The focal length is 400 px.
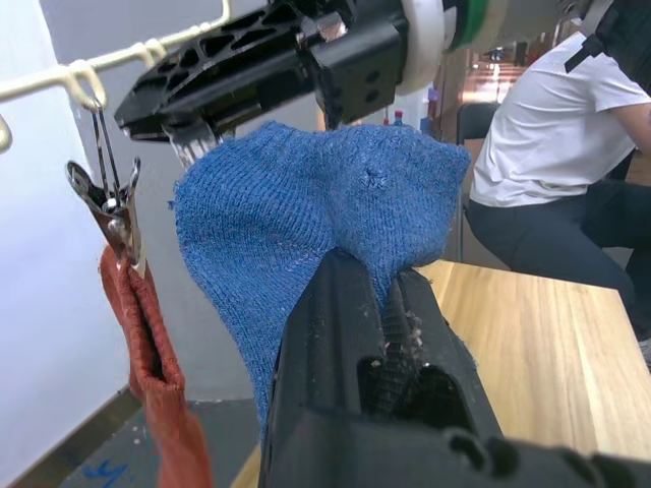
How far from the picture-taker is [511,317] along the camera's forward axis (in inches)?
16.17

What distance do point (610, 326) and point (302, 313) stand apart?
0.42 meters

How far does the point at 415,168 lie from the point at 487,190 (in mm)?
942

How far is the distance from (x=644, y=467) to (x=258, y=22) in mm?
152

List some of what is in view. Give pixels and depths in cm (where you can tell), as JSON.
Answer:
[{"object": "metal clip", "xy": [188, 147]}, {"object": "seated person", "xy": [550, 151], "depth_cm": 89.6}]

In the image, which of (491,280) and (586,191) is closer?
(491,280)

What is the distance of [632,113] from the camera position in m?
0.79

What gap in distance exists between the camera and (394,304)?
0.07 metres

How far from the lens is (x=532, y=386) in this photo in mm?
340

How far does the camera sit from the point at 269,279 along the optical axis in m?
0.10

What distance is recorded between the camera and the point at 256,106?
14.2cm

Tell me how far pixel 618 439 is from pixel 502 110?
32.50 inches

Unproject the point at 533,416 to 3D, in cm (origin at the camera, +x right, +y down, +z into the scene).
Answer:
(16.9, 13.7, 31.8)

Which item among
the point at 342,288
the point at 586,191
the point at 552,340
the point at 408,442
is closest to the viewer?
the point at 408,442

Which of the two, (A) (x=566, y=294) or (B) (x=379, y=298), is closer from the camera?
(B) (x=379, y=298)

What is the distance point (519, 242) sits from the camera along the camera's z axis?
903 millimetres

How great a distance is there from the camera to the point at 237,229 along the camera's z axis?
0.11 meters

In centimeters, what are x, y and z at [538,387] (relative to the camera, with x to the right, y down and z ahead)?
(18.3, 12.1, 33.7)
